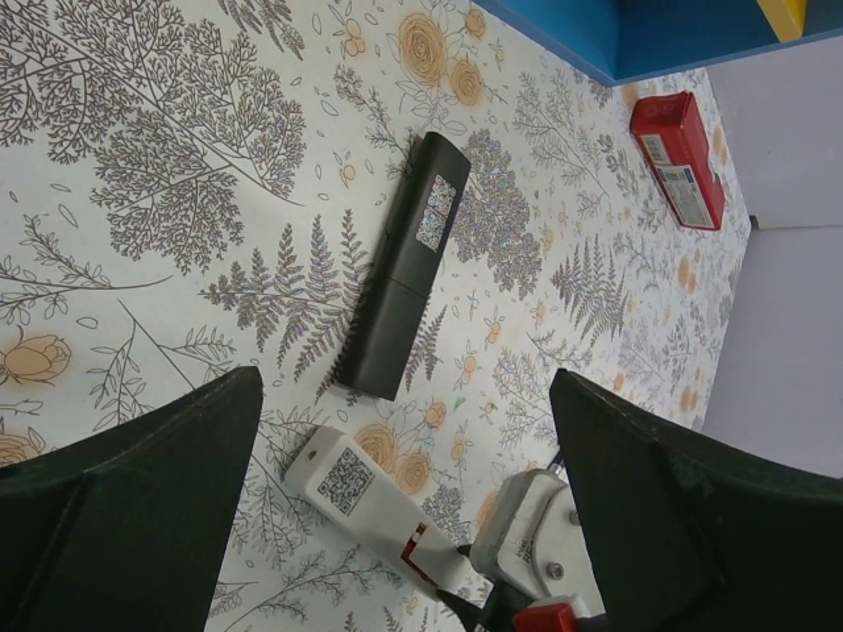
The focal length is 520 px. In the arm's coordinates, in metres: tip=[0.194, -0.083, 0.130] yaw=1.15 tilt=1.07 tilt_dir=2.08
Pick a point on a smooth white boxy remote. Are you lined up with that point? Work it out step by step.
Smooth white boxy remote: pixel (335, 474)
Going straight down, the gripper lands at: (217, 343)
Error right in the image: about 0.045 m
Error up in the image: about -0.066 m
Image right, in the arm's axes = (cos(yaw), sin(yaw)) = (cos(1.15), sin(1.15)) = (0.408, 0.913)
Image up, in the arm's axes = (-sin(yaw), cos(yaw)) = (-0.913, 0.408)
Move = error right * image right + error up * image up = 0.045 * (0.408, 0.913) + (-0.066) * (-0.913, 0.408) = (0.079, 0.014) m
New position = tip + move = (0.194, -0.083) + (0.079, 0.014) = (0.273, -0.069) m
Distance to move = sqrt(0.079^2 + 0.014^2) = 0.080 m
Lined up (within 0.02 m)? 0.080 >= 0.02, so no
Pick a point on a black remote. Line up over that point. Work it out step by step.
Black remote: pixel (419, 223)
Going straight down, the gripper lands at: (217, 343)
Error right in the image: about 0.110 m
Error up in the image: about 0.058 m
Image right, in the arm's axes = (cos(yaw), sin(yaw)) = (cos(1.15), sin(1.15)) = (0.408, 0.913)
Image up, in the arm's axes = (-sin(yaw), cos(yaw)) = (-0.913, 0.408)
Move = error right * image right + error up * image up = 0.110 * (0.408, 0.913) + 0.058 * (-0.913, 0.408) = (-0.008, 0.124) m
New position = tip + move = (0.194, -0.083) + (-0.008, 0.124) = (0.186, 0.041) m
Distance to move = sqrt((-0.008)^2 + 0.124^2) = 0.124 m
Already lined up (within 0.02 m)? 0.124 >= 0.02, so no
